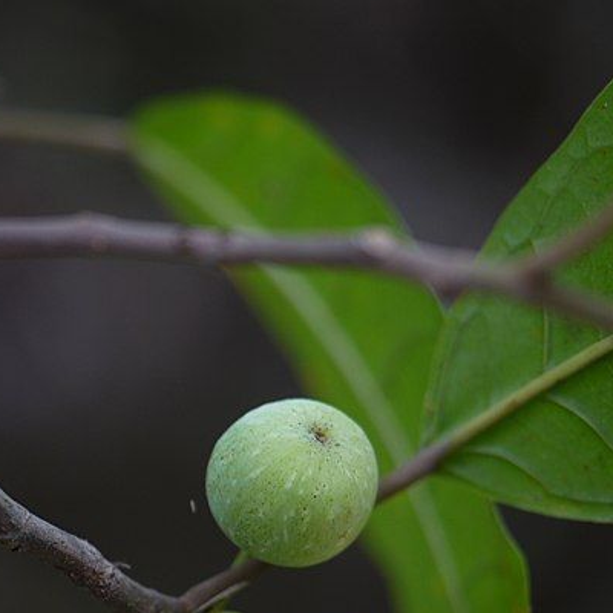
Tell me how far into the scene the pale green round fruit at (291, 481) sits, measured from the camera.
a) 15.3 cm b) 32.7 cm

a)

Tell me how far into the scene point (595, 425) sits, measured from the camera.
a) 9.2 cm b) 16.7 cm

b)

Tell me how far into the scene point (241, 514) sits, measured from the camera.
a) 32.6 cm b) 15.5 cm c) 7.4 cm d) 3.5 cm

b)

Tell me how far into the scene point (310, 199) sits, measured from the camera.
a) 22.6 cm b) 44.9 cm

a)

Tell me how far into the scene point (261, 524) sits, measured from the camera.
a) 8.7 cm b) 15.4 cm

b)

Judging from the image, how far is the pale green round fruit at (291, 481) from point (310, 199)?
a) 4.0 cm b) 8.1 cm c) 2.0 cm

b)

